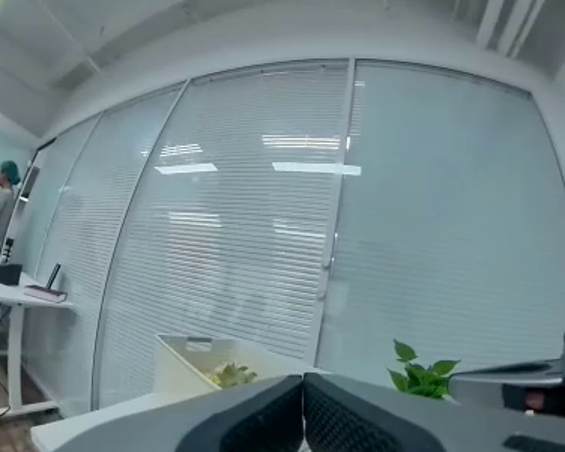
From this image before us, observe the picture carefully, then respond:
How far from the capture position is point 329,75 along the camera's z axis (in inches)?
45.54

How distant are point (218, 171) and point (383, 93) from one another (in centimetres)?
88.6

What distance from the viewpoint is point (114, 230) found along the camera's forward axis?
1130 mm

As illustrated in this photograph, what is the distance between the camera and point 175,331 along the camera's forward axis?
0.822 m

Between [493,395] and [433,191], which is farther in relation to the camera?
[433,191]

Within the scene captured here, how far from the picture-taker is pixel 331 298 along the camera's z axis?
2.368ft

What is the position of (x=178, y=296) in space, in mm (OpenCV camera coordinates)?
(-439, 280, 874)

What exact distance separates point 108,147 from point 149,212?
903 mm

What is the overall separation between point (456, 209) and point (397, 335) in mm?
523

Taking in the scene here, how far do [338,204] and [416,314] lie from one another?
1.579 ft

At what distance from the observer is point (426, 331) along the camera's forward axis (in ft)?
1.963

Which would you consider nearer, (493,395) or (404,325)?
(493,395)

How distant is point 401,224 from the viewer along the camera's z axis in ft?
2.481

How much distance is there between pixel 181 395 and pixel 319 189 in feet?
2.589

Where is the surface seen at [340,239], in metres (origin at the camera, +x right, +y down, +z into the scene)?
(0.206, 0.045, 0.793)

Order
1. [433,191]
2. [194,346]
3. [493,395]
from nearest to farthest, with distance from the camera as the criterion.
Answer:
[493,395]
[194,346]
[433,191]

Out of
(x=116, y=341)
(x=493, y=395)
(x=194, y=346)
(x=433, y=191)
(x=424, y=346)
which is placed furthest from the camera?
(x=116, y=341)

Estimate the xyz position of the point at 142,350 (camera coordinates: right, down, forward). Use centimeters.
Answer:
(-64.0, 52.3, 82.9)

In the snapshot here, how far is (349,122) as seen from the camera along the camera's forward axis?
38.88 inches

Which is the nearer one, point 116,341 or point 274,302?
point 274,302

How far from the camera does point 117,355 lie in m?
0.856

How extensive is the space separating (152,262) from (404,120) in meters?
1.310

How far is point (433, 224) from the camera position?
726 millimetres
